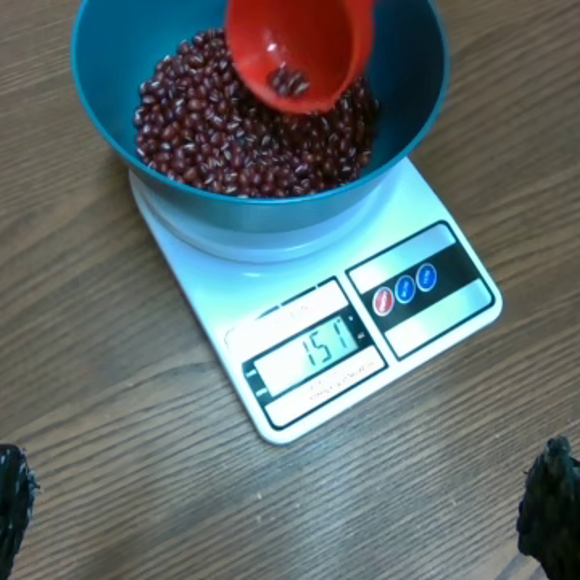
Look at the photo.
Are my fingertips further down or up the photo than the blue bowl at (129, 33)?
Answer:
Down
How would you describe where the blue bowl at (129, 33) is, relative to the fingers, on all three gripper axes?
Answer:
0.078 m left; 0.074 m up; 0.218 m forward
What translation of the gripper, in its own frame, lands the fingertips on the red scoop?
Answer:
0.010 m right; 0.073 m up; 0.180 m forward
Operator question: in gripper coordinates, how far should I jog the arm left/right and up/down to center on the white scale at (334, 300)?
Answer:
0.025 m right; 0.053 m down
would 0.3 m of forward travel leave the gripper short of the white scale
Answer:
No
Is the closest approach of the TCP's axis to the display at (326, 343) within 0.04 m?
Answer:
No
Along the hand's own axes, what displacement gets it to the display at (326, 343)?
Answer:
0.020 m right; 0.070 m down; 0.159 m forward
